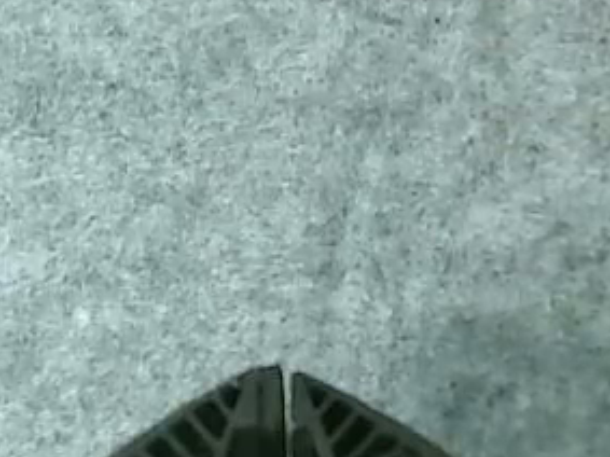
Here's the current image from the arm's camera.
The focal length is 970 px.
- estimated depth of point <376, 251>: 0.171 m.
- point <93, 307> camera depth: 0.182 m.
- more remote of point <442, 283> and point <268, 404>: Point <442, 283>.
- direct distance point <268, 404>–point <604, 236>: 0.070 m.
